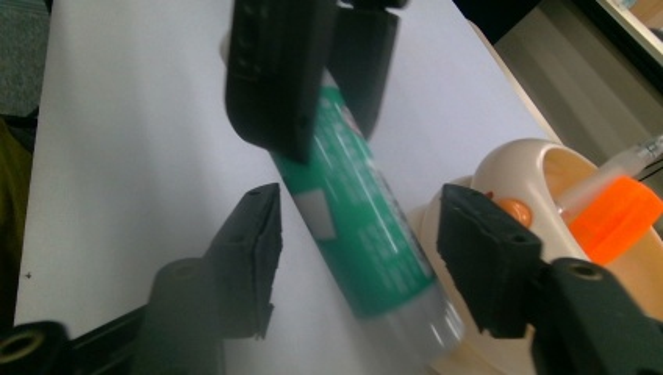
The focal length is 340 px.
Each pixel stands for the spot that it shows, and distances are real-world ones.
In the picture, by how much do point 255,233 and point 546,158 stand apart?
158mm

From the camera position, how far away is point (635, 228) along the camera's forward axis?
14.5 centimetres

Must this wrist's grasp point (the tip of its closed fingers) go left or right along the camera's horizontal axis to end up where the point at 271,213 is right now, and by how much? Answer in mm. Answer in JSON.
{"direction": "left", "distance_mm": 23}

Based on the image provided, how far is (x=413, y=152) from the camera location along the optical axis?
272mm

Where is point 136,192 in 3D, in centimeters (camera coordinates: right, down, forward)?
(-8.7, 0.3, 15.2)

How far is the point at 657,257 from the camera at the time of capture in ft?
0.494

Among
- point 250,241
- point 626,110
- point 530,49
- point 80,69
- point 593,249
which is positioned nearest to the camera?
point 250,241

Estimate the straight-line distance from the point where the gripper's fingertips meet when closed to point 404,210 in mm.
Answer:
126

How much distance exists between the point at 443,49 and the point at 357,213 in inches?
15.73

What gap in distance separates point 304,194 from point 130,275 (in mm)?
92

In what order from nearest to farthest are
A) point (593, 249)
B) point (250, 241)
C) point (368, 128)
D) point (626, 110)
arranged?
point (250, 241) < point (368, 128) < point (593, 249) < point (626, 110)

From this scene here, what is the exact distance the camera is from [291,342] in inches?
5.89

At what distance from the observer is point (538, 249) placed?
0.221 feet

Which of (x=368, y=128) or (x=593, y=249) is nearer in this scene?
(x=368, y=128)

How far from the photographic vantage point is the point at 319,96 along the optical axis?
0.250ft

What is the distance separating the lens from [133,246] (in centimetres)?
14.0

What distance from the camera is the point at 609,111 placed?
1.210m

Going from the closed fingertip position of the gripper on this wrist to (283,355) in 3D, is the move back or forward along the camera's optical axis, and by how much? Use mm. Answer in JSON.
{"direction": "forward", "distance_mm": 33}

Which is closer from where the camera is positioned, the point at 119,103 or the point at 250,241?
the point at 250,241

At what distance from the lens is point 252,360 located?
0.139 metres

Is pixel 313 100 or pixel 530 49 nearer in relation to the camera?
pixel 313 100

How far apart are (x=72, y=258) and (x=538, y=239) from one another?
15.3 centimetres

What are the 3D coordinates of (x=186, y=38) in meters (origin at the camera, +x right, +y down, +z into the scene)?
(-0.094, -0.097, 0.220)

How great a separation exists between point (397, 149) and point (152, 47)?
0.179 metres

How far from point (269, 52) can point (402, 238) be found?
0.184 ft

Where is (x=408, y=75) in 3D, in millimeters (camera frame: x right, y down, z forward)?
(78, -112, 340)

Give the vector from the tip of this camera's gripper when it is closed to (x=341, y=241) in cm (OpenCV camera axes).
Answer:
(-0.6, 0.7, -2.6)
